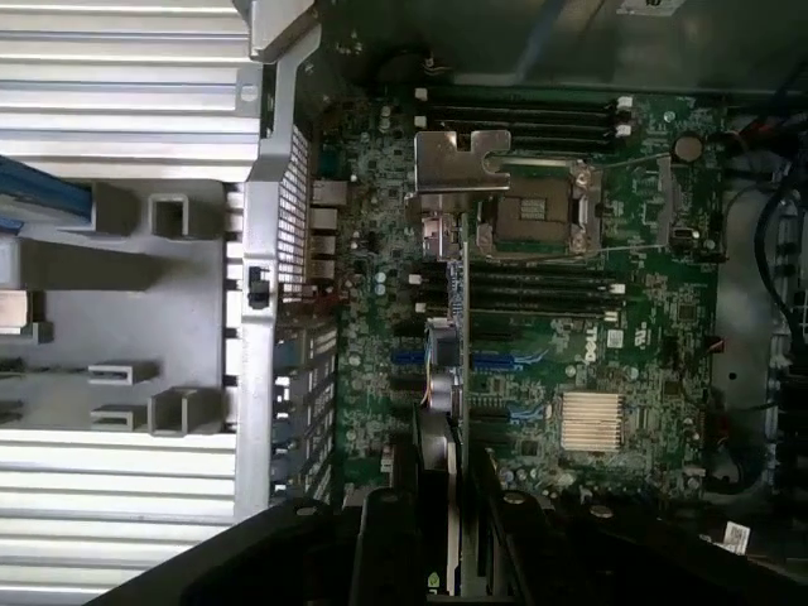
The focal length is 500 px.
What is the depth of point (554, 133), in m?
0.369
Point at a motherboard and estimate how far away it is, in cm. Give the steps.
Position in the image: (590, 328)
Endpoints: (335, 292), (715, 294)
Span in pixels = √((715 − 335)² + (294 − 292)²) = 380 px
Actual span ≈ 28.6 cm
Depth = focal length × actual span / span in pixels = 500 × 28.6 / 380 = 37.6 cm
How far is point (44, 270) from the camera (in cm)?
28.3
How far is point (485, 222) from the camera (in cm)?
37.1
